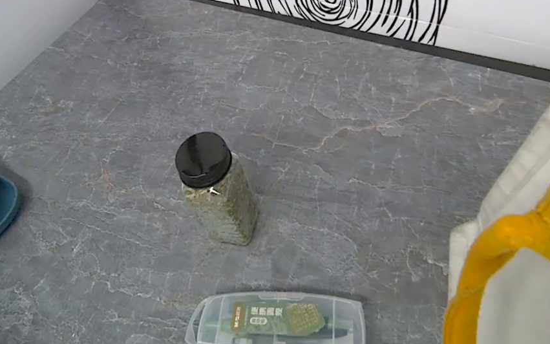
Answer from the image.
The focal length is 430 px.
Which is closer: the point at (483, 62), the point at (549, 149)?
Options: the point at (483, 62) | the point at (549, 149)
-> the point at (549, 149)
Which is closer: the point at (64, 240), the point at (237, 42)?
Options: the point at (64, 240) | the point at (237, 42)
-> the point at (64, 240)
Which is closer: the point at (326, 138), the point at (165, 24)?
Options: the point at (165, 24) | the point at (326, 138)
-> the point at (326, 138)
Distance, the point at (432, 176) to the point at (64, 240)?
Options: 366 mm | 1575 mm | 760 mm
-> 366 mm
